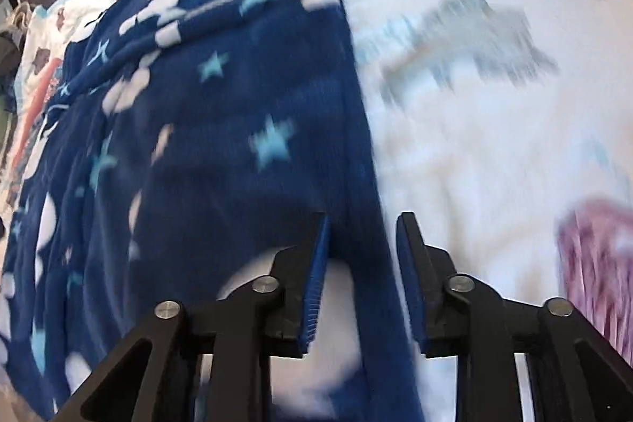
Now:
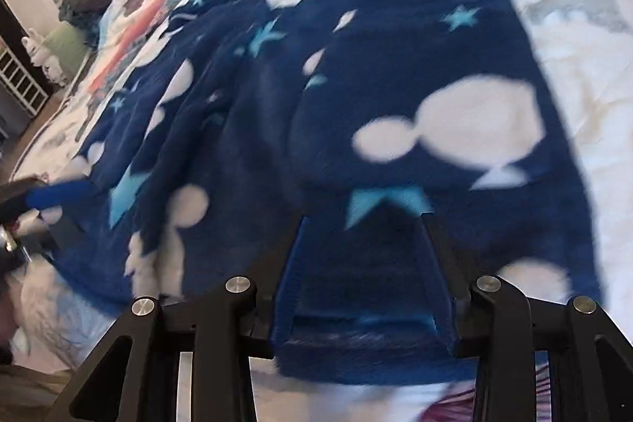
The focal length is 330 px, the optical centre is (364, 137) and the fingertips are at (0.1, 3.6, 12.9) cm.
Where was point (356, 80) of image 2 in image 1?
[167, 252]
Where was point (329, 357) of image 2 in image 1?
out of view
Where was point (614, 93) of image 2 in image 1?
[504, 218]
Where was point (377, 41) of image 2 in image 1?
[185, 185]
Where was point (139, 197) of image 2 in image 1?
[46, 357]
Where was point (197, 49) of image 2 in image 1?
[55, 175]
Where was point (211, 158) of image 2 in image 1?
[81, 327]
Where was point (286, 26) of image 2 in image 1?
[119, 146]
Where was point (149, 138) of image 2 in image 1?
[38, 293]
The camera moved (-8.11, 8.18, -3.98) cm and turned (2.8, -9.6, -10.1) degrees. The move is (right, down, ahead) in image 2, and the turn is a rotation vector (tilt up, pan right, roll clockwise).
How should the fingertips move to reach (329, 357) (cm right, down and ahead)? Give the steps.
Same point in image 1: out of view, so can't triangulate
Estimated depth ≈ 11.1 cm
Right of the camera ≈ -1.4 cm
Down from the camera ≈ 8.9 cm
Offset = (right, down, depth) − fingertips = (-1.4, 8.9, 11.1) − (0.1, 3.6, 12.9) = (-1.5, 5.3, -1.8) cm
Between the fingers? no
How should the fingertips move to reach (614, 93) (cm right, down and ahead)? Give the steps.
Same point in image 1: (504, 218)
Lens distortion: too large to triangulate
Estimated depth ≈ 16.2 cm
Right of the camera ≈ 15.8 cm
Down from the camera ≈ -2.8 cm
Offset = (right, down, depth) − fingertips = (15.8, -2.8, 16.2) − (0.1, 3.6, 12.9) = (15.7, -6.4, 3.3) cm
Between the fingers? no
